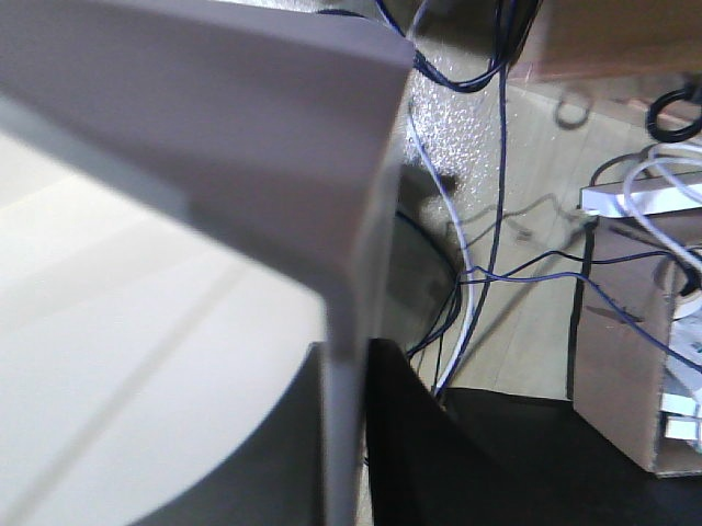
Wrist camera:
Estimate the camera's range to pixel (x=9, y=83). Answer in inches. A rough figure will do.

Depth: 6 inches.

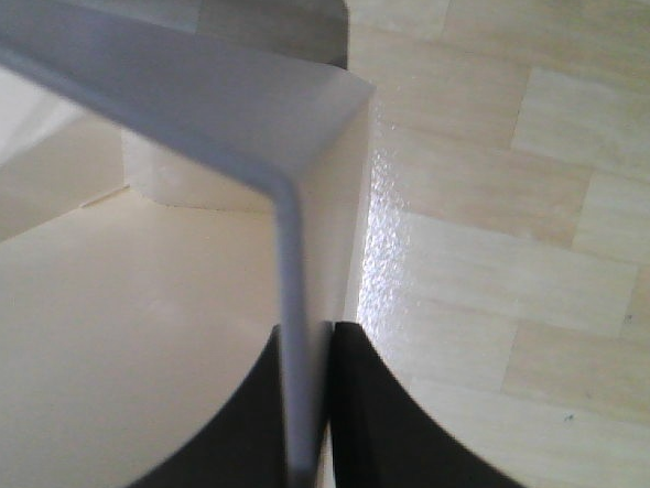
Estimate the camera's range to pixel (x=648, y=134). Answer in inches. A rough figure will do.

Depth: 32 inches.

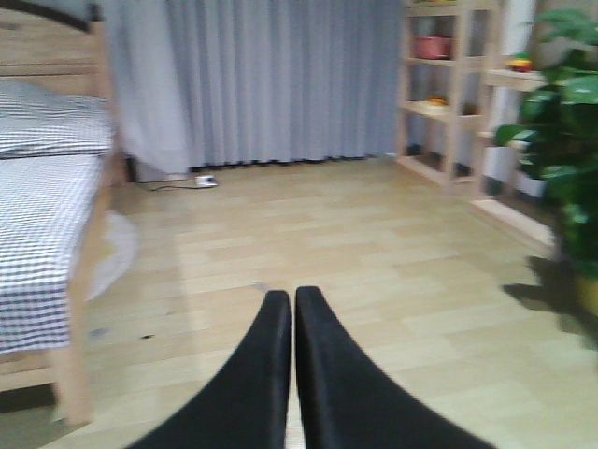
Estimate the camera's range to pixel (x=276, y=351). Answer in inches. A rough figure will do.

Depth: 4 inches.

